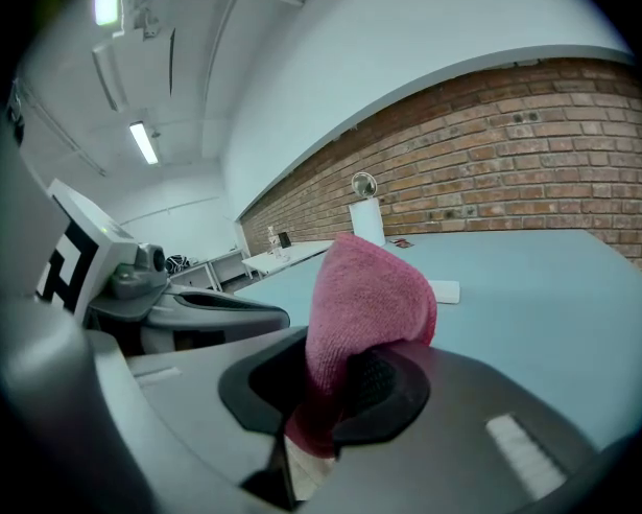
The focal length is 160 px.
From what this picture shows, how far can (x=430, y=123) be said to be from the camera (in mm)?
462

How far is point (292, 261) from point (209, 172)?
12.228 ft

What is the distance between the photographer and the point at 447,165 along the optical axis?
490 mm

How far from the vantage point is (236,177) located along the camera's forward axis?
226.6 cm

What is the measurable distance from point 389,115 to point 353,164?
34.2 cm

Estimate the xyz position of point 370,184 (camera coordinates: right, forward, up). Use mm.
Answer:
(224, 664, 333)

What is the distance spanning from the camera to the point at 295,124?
89.9cm

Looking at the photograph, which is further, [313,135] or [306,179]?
[306,179]

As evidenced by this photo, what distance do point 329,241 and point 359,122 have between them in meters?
0.81

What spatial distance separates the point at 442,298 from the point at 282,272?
1.957 ft

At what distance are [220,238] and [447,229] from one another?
392.0 centimetres

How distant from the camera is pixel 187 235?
9.206 ft

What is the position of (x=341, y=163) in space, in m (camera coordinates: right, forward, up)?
(0.129, 0.901, 0.591)

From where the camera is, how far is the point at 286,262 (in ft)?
2.86

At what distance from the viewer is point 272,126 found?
3.635ft

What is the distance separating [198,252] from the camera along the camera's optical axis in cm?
297.8

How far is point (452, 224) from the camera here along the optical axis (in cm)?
56.0

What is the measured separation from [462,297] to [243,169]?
250.6cm

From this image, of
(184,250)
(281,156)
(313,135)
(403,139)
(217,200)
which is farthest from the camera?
(217,200)

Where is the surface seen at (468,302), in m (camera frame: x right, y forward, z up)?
(0.248, 0.203, -0.080)

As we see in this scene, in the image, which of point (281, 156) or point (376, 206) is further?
point (281, 156)

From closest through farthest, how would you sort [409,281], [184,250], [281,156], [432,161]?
[409,281], [432,161], [281,156], [184,250]

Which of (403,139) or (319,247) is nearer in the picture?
(403,139)
